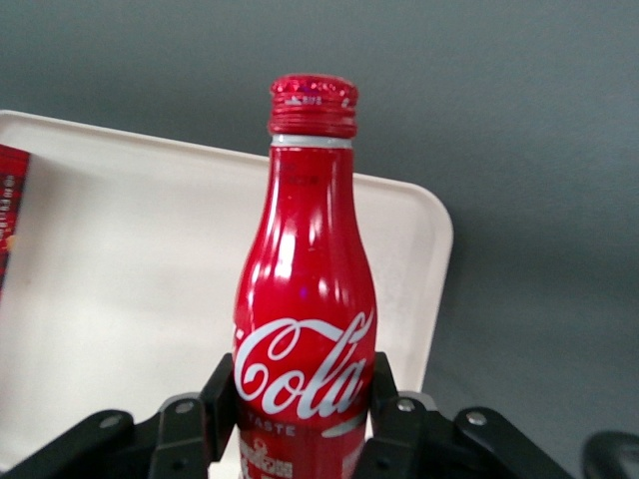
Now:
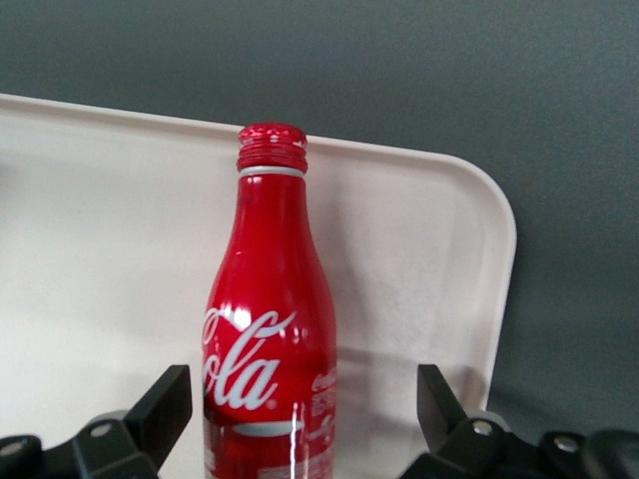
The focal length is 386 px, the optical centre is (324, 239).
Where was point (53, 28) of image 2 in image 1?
[127, 76]
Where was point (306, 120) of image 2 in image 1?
hidden
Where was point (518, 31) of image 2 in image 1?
[461, 99]
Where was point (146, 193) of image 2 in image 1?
[201, 201]
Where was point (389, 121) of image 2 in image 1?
[374, 157]
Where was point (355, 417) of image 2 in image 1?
hidden
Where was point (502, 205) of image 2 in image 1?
[445, 217]
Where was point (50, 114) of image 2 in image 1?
[127, 141]
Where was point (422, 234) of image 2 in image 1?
[394, 234]
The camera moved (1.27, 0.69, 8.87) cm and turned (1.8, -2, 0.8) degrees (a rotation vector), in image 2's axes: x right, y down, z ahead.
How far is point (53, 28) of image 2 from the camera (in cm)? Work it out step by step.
Match in image 1: (127, 76)
Lens distortion: small
Corrected for the turn = (127, 76) rotated by (-1.8, 2, -0.8) degrees = (144, 95)
Disparity in x = 144 - 53 = 91 px
Pixels from centre = 144 - 324 = -180 px
Depth = (focal length * move right - pixels from centre * move ahead) / disparity = (386 * 1.27 - (-180) * 8.87) / 91 = (490.22 - (-1596.6)) / 91 = 2086.82 / 91 = 22.9 cm
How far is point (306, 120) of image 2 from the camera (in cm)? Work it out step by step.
Match in image 1: hidden, so can't triangulate
Depth by eye ~ 19.4 cm
